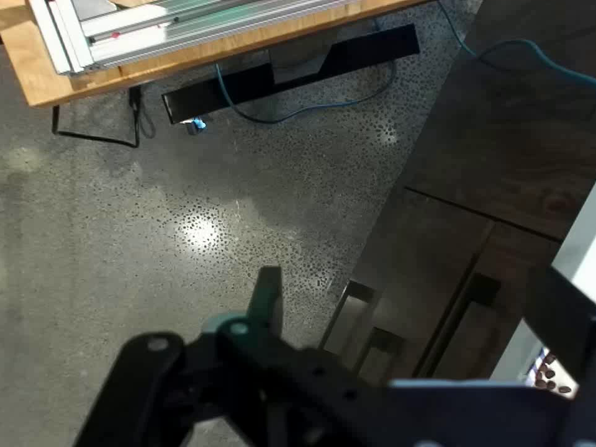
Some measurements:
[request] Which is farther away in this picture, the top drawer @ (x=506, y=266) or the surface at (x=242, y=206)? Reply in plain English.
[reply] Of the top drawer @ (x=506, y=266) and the surface at (x=242, y=206), the one sitting further away is the surface at (x=242, y=206).
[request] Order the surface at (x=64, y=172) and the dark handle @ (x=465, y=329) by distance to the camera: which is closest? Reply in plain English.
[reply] In the depth comparison of the surface at (x=64, y=172) and the dark handle @ (x=465, y=329), the closer one is the dark handle @ (x=465, y=329).
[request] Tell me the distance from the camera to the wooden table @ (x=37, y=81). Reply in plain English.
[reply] From the viewpoint of this photo, the wooden table @ (x=37, y=81) is 60.2 centimeters away.
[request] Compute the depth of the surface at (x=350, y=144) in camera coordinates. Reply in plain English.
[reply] Relative to the camera, the surface at (x=350, y=144) sits at a depth of 123.1 centimeters.
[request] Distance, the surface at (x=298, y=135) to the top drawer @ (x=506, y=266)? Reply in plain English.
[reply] Between the surface at (x=298, y=135) and the top drawer @ (x=506, y=266), the distance is 77.3 centimeters.
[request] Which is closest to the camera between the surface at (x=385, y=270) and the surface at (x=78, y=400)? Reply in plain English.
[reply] Between the surface at (x=78, y=400) and the surface at (x=385, y=270), the nearer to the camera turns out to be the surface at (x=385, y=270).
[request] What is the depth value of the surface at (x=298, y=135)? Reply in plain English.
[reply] The surface at (x=298, y=135) has a depth from the camera of 122.6 centimeters.
